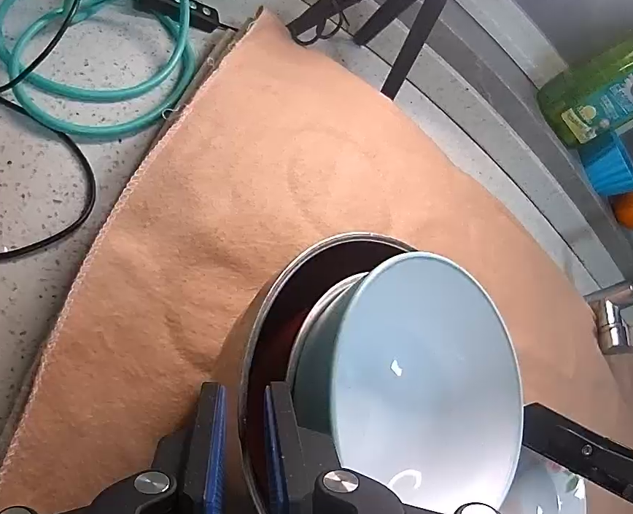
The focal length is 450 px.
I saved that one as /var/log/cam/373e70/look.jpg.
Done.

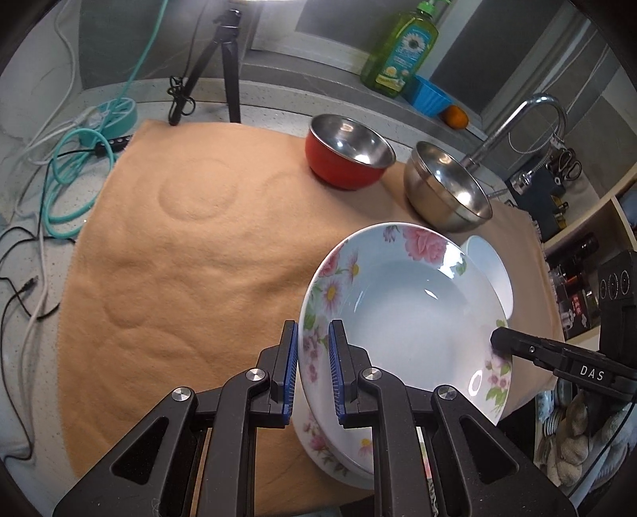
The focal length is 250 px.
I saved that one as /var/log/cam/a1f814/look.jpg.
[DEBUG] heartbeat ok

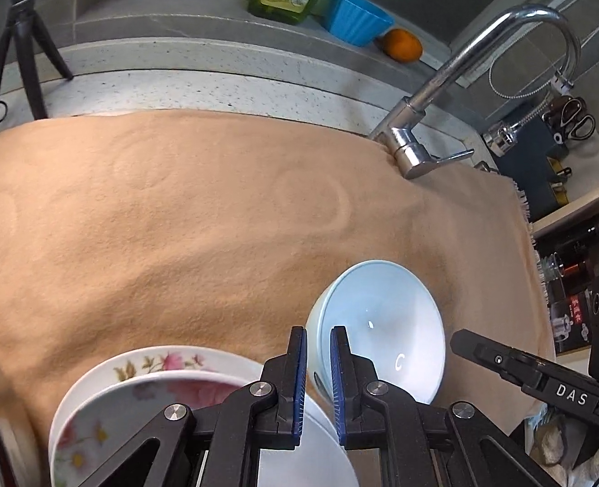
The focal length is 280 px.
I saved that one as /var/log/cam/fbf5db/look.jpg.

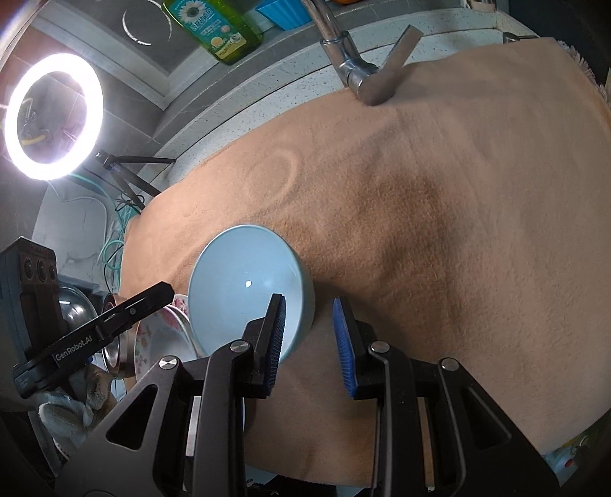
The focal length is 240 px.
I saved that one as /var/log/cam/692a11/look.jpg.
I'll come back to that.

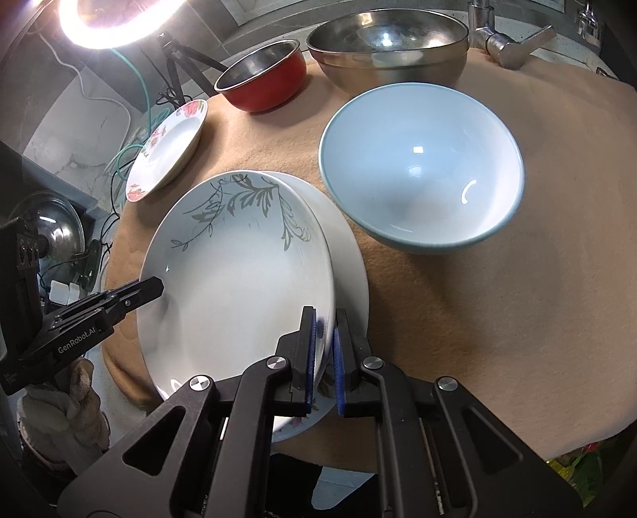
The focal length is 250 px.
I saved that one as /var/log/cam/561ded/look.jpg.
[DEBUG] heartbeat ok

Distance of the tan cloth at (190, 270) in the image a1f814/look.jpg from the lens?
0.183 m
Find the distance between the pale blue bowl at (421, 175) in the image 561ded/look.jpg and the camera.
0.143 m
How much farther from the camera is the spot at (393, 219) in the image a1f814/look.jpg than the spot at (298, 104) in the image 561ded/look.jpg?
0.056 m
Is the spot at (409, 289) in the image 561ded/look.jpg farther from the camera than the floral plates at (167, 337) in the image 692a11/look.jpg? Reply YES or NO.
NO
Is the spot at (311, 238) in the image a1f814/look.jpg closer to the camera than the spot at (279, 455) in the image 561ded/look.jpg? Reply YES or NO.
NO
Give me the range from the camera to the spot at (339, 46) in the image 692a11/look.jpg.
0.183 m
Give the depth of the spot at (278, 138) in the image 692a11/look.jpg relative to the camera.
0.264 m
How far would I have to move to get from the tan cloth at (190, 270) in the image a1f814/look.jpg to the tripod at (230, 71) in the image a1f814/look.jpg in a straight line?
0.256 m
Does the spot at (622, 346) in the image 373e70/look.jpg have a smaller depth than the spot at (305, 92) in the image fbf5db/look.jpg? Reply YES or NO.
NO
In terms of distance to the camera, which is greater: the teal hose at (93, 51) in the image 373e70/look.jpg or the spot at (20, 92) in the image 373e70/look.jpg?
the teal hose at (93, 51) in the image 373e70/look.jpg
